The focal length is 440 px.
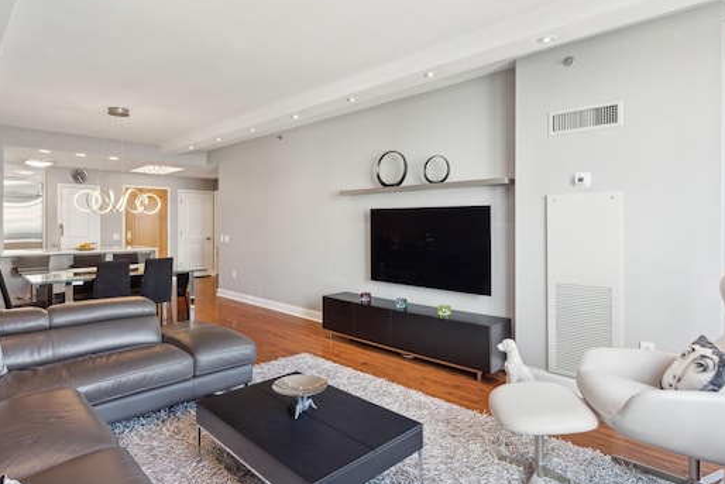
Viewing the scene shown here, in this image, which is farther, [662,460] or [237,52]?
[237,52]

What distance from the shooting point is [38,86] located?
171 inches

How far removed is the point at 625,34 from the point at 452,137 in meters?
1.63

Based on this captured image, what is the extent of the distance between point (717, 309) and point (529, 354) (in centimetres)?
131

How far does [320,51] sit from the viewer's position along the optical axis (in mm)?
3708

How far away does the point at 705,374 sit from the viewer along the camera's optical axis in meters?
2.20

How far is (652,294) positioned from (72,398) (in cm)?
364

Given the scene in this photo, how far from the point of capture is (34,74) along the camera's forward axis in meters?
3.99

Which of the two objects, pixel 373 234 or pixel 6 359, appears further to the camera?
pixel 373 234

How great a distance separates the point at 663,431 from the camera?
6.57ft

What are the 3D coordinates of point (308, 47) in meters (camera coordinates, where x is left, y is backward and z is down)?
(0.46, -3.61, -1.61)

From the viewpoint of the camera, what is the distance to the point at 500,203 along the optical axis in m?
4.17

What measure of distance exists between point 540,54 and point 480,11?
83 cm

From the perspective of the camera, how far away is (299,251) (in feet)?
20.4

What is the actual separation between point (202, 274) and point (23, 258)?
4886mm

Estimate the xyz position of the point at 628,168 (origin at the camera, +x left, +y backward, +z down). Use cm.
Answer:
(-188, -326, -52)

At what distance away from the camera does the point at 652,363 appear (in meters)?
2.59

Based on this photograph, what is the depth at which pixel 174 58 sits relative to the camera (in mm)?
3731

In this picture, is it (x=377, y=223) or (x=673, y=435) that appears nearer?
(x=673, y=435)

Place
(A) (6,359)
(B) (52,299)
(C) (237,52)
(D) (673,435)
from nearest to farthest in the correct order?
(D) (673,435) < (A) (6,359) < (C) (237,52) < (B) (52,299)

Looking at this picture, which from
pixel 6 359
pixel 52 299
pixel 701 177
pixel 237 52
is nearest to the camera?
pixel 6 359

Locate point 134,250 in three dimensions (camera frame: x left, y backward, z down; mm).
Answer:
(3458, -6485, 127)

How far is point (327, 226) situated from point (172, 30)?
3098 mm
